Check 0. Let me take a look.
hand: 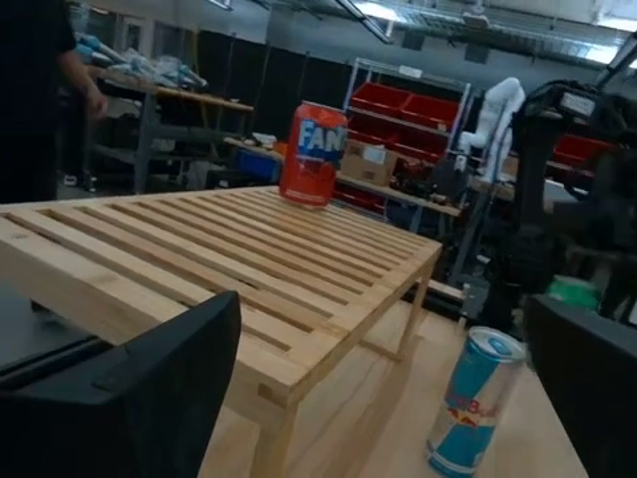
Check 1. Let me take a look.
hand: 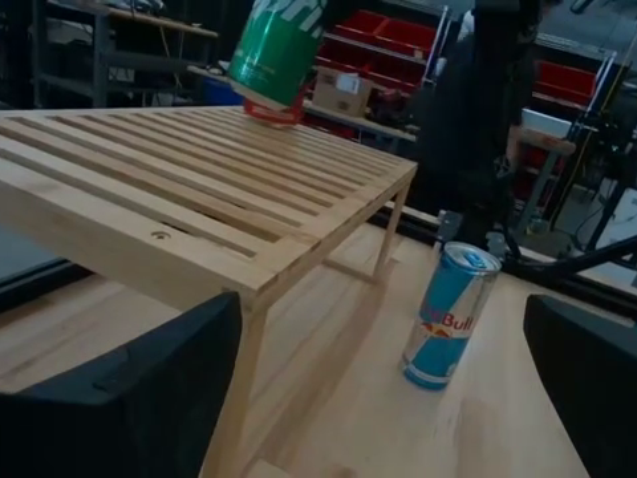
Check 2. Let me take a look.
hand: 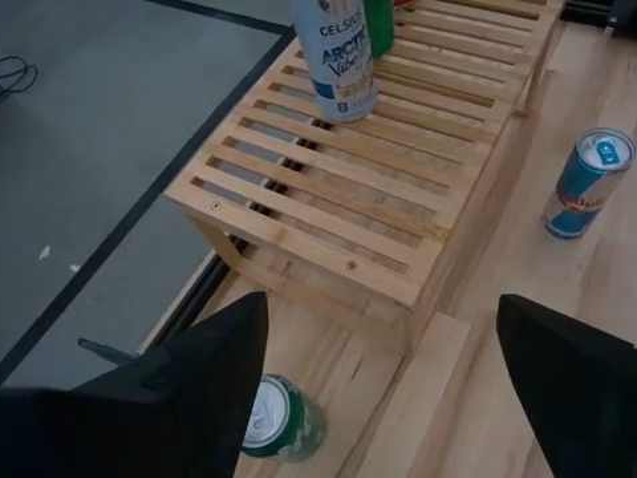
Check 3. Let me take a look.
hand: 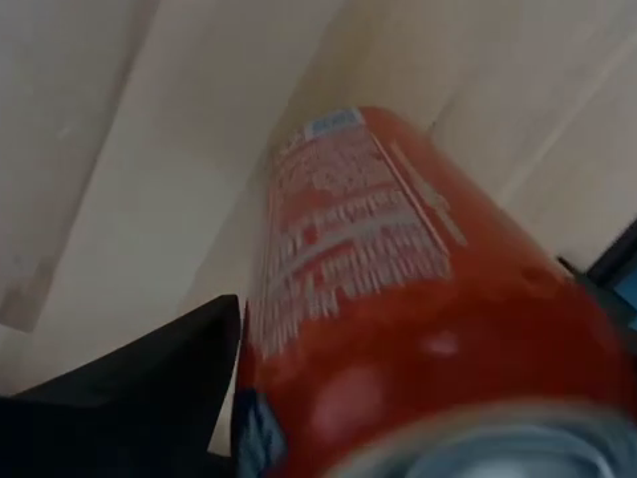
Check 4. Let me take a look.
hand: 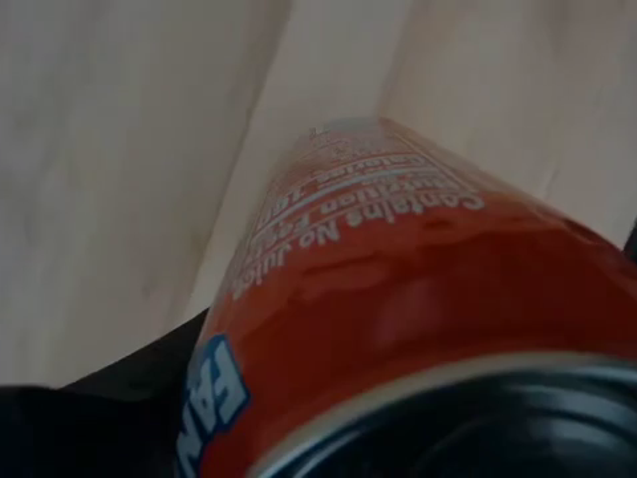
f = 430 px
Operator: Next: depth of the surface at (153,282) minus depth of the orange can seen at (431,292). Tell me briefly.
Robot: It's 0.15 metres farther away.
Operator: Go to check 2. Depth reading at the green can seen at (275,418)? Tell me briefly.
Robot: It's 0.34 metres away.
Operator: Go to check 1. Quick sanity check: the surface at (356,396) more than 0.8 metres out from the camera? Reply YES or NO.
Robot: NO
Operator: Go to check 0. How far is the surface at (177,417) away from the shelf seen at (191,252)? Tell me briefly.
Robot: Somewhere around 0.25 metres.
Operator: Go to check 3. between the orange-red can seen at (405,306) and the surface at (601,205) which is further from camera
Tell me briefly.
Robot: The surface at (601,205) is further away.
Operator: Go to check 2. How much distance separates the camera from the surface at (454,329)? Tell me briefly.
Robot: About 0.46 metres.
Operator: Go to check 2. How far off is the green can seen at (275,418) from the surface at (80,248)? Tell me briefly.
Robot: About 1.70 metres, straight-line.
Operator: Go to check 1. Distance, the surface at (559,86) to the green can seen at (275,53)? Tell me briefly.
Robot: I'd say 3.96 metres.
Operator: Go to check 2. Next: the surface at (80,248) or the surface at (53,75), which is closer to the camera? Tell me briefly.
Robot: The closer one is the surface at (80,248).
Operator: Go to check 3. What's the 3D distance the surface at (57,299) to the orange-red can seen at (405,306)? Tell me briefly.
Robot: Approximately 0.17 metres.
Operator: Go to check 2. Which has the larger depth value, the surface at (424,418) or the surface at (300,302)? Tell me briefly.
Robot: The more distant is the surface at (300,302).
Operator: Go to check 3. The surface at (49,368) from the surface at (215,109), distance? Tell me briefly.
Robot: Best guess: 0.14 metres.
